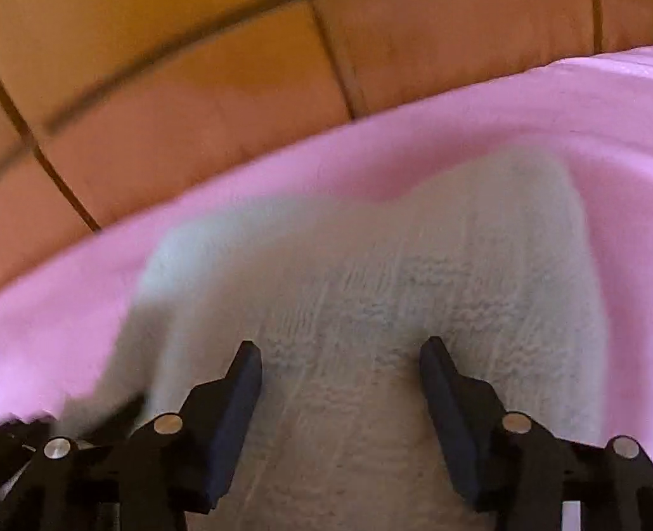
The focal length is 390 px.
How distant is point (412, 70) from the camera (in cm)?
42.0

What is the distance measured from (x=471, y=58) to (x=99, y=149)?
1.588 feet

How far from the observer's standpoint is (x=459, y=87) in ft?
1.441

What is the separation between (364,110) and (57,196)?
437 mm

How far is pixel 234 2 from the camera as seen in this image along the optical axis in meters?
0.343

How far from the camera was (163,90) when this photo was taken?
0.394 m

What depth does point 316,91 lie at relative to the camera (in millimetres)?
426

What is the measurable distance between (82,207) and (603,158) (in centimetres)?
60.0

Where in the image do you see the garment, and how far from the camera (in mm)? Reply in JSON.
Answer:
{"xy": [369, 313], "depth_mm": 131}

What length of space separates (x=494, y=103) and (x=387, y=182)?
0.159 m

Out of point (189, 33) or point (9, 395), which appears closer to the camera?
point (9, 395)

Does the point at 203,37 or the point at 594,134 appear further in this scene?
the point at 203,37

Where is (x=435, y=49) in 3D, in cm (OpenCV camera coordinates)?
(13.0, -25.6, 40.4)

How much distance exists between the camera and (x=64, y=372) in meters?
0.277

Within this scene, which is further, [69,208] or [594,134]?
[69,208]

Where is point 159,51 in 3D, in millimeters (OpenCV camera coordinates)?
(-189, -237, 363)

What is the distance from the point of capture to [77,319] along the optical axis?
1.078ft

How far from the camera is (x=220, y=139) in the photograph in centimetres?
44.8
